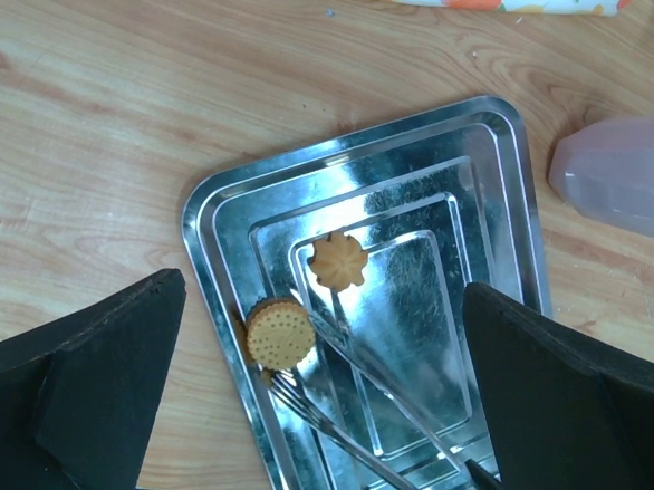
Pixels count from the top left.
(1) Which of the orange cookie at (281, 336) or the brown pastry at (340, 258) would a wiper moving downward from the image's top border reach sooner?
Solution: the brown pastry
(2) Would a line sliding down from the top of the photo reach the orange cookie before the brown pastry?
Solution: no
